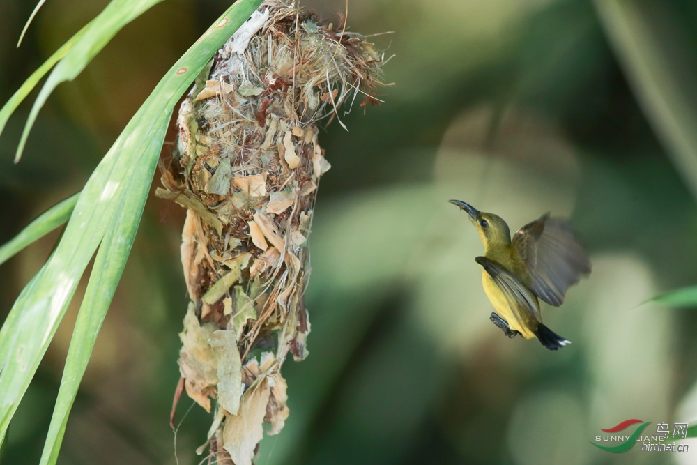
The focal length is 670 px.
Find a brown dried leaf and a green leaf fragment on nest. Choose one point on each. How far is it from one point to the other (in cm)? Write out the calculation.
Brown dried leaf: at (189, 254), depth ≈ 41.4 cm
Green leaf fragment on nest: at (192, 206), depth ≈ 38.3 cm
Gap in the image plane ≈ 2.9 cm
Depth gap = 41.4 - 38.3 = 3.1 cm
Distance = sqrt(gap in the image plane^2 + depth gap^2) = sqrt(2.9^2 + 3.1^2) = 4.2 cm
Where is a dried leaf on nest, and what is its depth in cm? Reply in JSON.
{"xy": [197, 359], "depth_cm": 39.2}
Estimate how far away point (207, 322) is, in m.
0.40
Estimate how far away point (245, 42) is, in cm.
39.2
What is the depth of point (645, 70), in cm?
52.2
